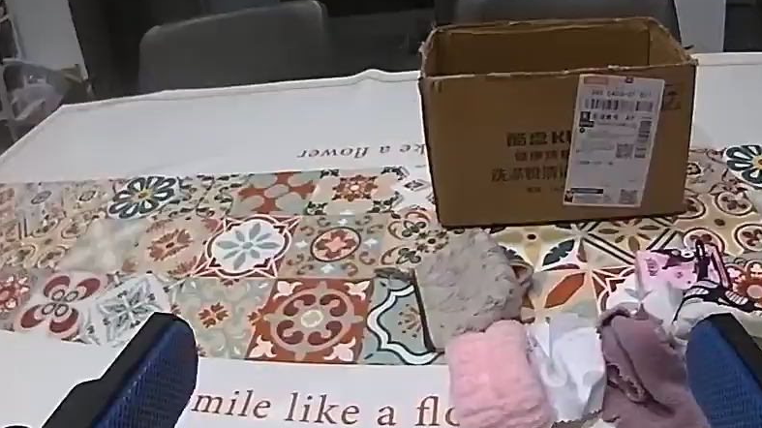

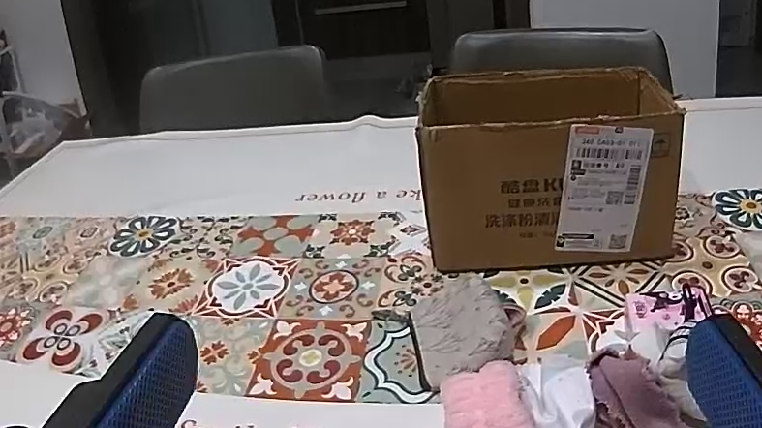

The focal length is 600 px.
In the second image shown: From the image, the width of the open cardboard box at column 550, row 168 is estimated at 23 centimeters.
